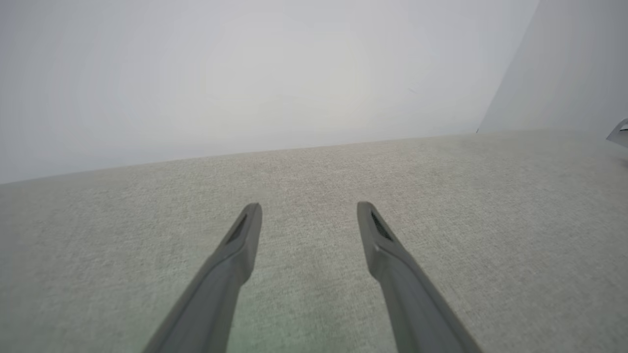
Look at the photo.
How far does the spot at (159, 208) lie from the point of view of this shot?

212 millimetres

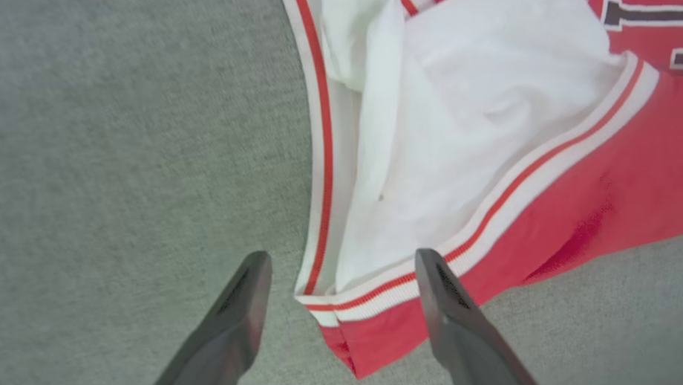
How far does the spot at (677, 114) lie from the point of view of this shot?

147 millimetres

